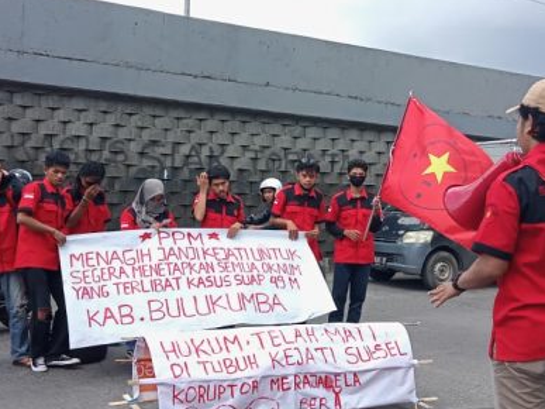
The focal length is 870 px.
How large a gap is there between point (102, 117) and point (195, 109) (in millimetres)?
1649

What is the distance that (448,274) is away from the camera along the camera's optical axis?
13595mm

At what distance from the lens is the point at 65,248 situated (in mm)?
7275

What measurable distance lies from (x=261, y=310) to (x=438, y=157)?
2.49m

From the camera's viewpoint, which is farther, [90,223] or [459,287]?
[90,223]

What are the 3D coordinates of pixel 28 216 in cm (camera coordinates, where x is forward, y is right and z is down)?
(720, -201, 10)

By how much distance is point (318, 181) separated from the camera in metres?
15.2

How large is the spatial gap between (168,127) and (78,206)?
6146mm

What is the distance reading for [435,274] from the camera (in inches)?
528

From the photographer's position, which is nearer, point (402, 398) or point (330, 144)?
point (402, 398)

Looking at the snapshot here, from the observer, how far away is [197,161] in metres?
13.9

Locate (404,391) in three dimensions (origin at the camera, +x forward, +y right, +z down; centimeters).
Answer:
(614, 94, 132)

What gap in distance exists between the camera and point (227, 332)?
19.4 feet

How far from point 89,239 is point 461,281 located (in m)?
4.47

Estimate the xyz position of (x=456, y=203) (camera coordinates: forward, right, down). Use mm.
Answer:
(3765, 804, -3)

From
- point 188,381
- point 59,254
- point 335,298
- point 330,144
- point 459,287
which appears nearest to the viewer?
point 459,287

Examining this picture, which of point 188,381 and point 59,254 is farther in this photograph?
point 59,254

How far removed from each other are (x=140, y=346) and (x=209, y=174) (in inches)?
98.3

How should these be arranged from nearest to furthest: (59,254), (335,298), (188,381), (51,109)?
(188,381), (59,254), (335,298), (51,109)

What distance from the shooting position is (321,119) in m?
15.4

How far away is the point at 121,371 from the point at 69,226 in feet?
4.38

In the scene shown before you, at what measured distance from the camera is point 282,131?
585 inches

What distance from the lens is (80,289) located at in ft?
23.5
